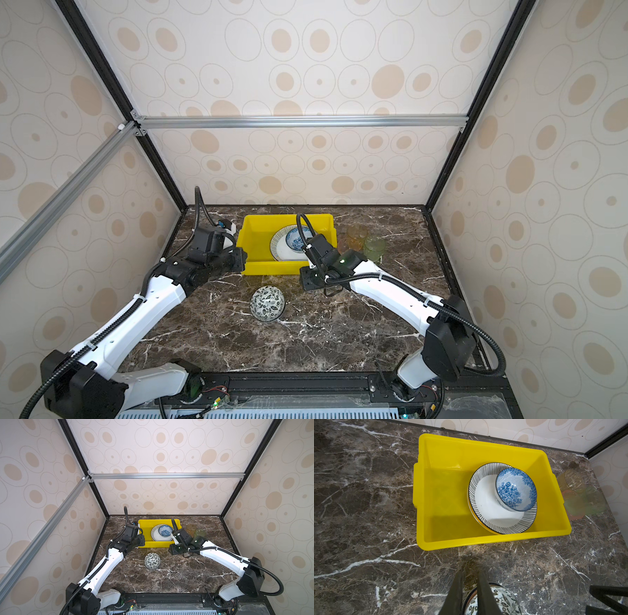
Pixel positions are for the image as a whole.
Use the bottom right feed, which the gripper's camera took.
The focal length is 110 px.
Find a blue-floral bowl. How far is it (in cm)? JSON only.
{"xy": [516, 492], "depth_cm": 33.3}
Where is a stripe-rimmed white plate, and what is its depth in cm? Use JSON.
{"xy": [483, 504], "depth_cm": 31.5}
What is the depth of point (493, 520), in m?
0.30
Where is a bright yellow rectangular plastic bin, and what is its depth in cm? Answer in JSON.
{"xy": [483, 541], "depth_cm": 21.5}
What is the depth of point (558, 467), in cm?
49.2
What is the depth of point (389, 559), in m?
0.25
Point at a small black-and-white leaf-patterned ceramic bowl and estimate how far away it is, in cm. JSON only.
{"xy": [500, 602], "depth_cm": 23.0}
